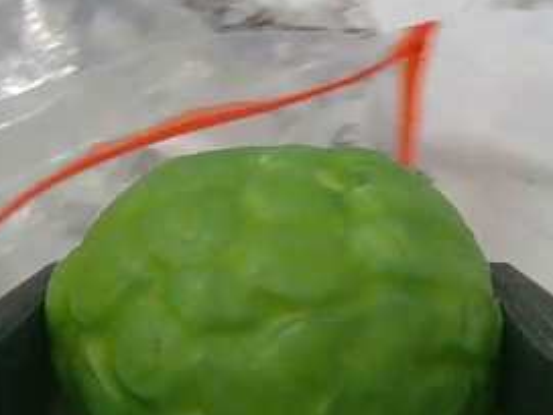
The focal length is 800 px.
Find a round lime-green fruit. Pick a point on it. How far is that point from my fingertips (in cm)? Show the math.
Where the fingertips would meet: at (278, 277), depth ≈ 14.9 cm
Round lime-green fruit: at (271, 369), depth ≈ 9.8 cm
Ahead = object depth - fingertip depth = 9.8 - 14.9 = -5.1 cm
Right of the fingertips ≈ 0.1 cm
Down from the fingertips ≈ 0.5 cm
Distance = √(ahead² + right² + down²) = √((-5.1)² + 0.1² + 0.5²) = 5.1 cm
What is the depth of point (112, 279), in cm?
10.9
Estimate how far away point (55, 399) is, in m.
0.128
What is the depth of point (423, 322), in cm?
10.6
